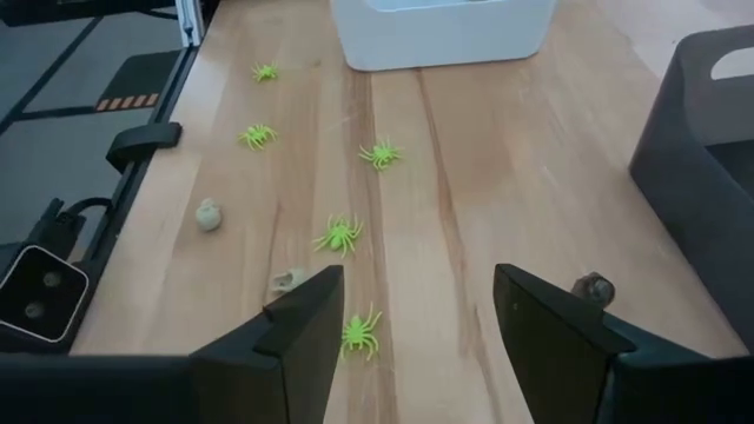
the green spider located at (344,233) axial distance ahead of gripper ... 13 centimetres
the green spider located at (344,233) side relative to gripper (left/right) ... Left
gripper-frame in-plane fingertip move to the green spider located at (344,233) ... 3 centimetres left; 4 centimetres down
